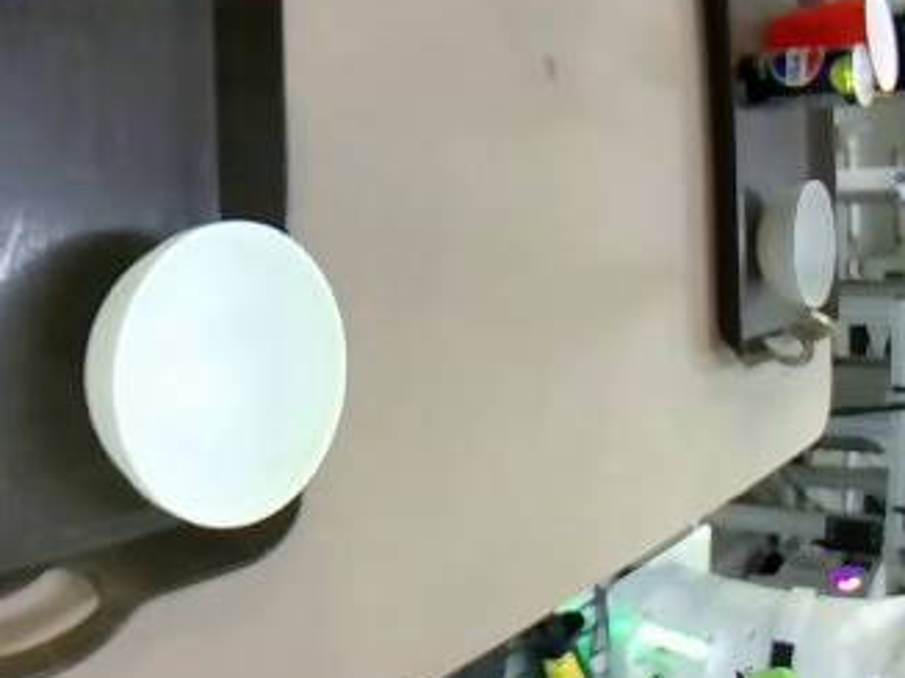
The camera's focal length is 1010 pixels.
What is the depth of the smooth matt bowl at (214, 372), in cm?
36.5
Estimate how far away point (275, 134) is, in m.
0.415
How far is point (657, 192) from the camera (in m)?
0.733
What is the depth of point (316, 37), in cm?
46.4
